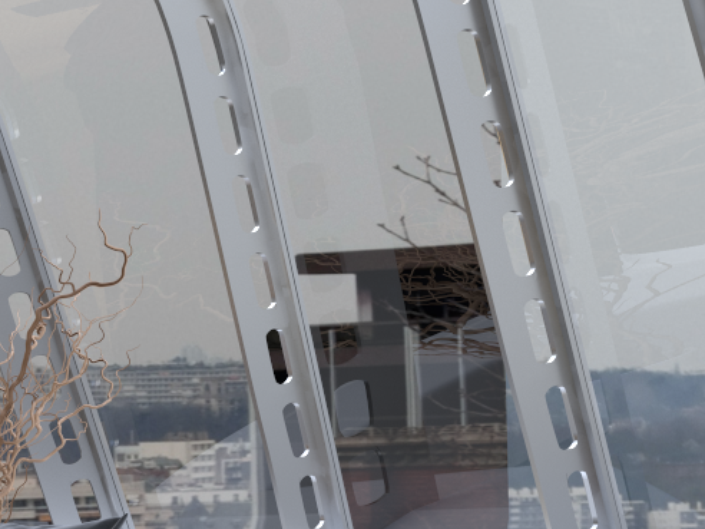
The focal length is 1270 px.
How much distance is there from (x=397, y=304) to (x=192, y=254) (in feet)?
3.48

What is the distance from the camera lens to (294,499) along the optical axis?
16.2 ft

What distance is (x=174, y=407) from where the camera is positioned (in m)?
5.60

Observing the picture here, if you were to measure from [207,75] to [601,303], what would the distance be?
5.85 ft

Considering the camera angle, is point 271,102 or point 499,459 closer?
point 499,459

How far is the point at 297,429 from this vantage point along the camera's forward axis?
5.15 metres

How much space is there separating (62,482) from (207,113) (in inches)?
80.8

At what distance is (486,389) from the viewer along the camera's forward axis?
450 cm

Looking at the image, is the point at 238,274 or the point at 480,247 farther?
the point at 238,274

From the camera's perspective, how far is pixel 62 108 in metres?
5.69

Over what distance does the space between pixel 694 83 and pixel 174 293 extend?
2.83m

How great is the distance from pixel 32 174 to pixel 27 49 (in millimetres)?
564

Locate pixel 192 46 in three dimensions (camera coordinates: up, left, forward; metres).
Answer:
(0.79, 0.57, 4.81)

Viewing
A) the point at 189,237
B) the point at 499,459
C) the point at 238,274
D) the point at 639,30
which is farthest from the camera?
the point at 189,237

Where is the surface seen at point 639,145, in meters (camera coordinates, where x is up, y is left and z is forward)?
(0.33, -0.80, 3.53)

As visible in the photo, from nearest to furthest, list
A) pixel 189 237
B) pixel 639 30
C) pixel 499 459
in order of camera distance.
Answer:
pixel 639 30, pixel 499 459, pixel 189 237

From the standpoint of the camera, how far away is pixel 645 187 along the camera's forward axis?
355cm

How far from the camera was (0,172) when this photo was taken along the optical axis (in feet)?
19.7

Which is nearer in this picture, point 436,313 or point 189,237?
point 436,313

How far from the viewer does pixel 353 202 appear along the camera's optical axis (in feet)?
15.5

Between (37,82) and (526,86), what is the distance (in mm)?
2523

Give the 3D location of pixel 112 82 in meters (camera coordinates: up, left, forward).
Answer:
(0.74, 0.98, 5.45)

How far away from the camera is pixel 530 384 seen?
410 centimetres
